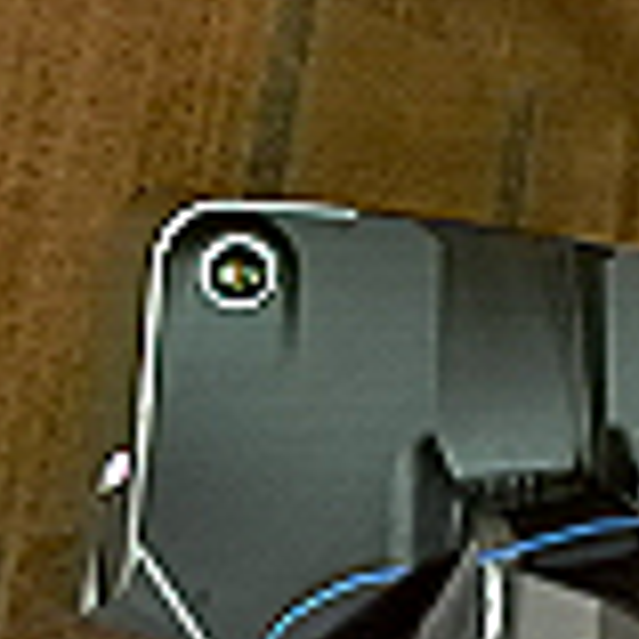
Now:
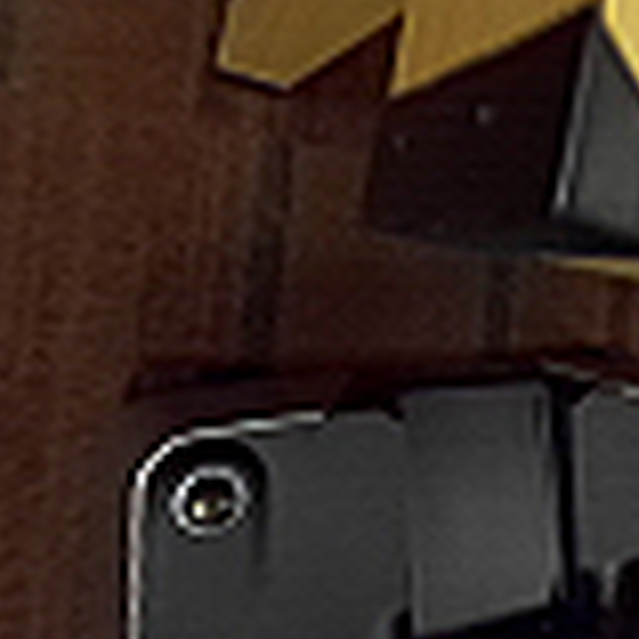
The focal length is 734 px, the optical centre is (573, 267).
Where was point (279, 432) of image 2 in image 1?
[311, 220]
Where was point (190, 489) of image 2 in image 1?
[217, 255]
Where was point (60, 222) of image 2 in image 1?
[64, 28]
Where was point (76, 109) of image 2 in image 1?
out of view
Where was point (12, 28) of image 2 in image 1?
out of view
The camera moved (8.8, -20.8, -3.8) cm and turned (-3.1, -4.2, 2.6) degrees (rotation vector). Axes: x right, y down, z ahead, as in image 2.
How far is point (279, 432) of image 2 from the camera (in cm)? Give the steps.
In image 1: (311, 220)
Lens distortion: small
With the camera's turn undone = (311, 220) rotated by (3.1, 4.2, -2.6) degrees = (366, 192)
Parallax in y = 192 - 432 = -240 px
Pixels from centre = 192 - 267 = -75 px
Depth = (focal length · move down - pixels from centre · move ahead) / parallax = (734 · (-20.8) - (-75) · (-3.8)) / (-240) = (-15267.2 - 285) / (-240) = -15552.2 / (-240) = 64.8 cm
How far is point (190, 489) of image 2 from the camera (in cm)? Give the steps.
In image 1: (217, 255)
Lens distortion: small
With the camera's turn undone = (217, 255) rotated by (3.1, 4.2, -2.6) degrees = (280, 231)
Parallax in y = 231 - 489 = -258 px
Pixels from centre = 231 - 267 = -36 px
Depth = (focal length · move down - pixels from centre · move ahead) / parallax = (734 · (-20.8) - (-36) · (-3.8)) / (-258) = (-15267.2 - 136.8) / (-258) = -15404 / (-258) = 59.7 cm
